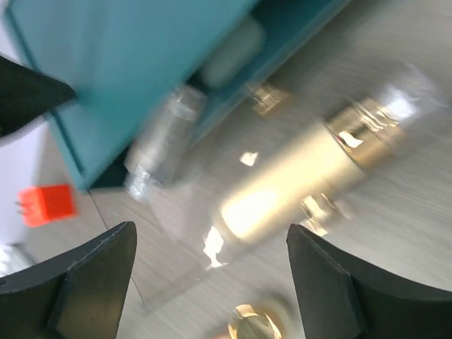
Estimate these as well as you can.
> Would the gold cap at (294, 181) take up less of the picture if it were relocated to the gold-rimmed round jar at (254, 333)'s position?
a. yes
b. no
a
> If the gripper closed right now aiming at the gold cap at (294, 181), on which side of the gripper, from the camera's view, would the gold cap at (294, 181) be left behind, right or left?
a. right
b. left
a
